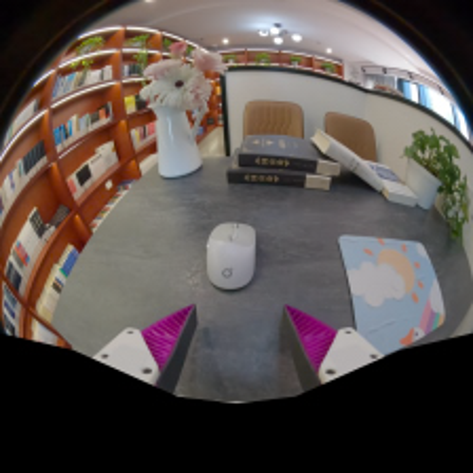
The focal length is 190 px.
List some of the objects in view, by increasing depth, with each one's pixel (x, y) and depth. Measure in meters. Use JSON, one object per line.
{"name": "white computer mouse", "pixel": [231, 248], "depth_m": 0.219}
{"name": "black hardcover book", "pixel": [256, 150], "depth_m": 0.380}
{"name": "black hardcover book", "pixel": [235, 174], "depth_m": 0.391}
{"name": "white vase", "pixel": [178, 153], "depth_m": 0.420}
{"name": "brown chair", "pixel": [353, 134], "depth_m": 0.805}
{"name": "brown chair", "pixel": [281, 119], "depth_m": 1.039}

